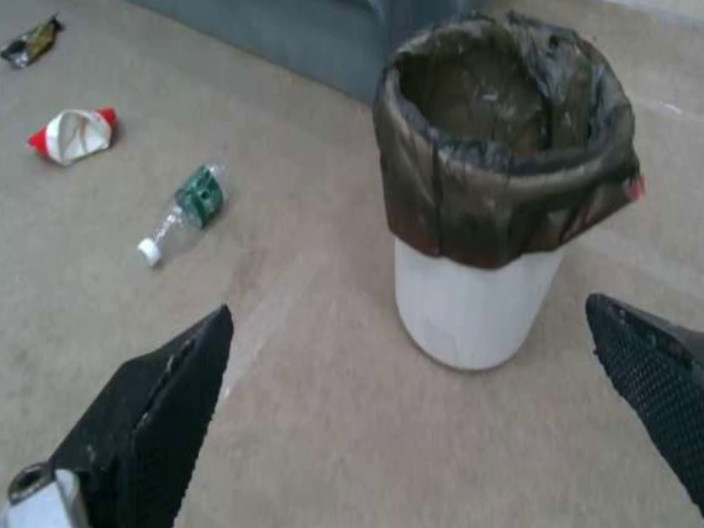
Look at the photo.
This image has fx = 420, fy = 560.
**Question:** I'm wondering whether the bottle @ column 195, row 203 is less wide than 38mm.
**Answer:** No

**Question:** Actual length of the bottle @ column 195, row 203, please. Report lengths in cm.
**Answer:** About 20.0cm, I think.

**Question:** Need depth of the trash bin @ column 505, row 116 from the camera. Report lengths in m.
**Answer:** 0.540m from the camera.

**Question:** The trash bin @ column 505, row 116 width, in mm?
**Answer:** Probably around 251mm.

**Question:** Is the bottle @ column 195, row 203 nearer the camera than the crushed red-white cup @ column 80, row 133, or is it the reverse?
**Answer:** It looks like the bottle is nearer.

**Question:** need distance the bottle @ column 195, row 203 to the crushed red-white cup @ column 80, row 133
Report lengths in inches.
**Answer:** It's about 12.5in.

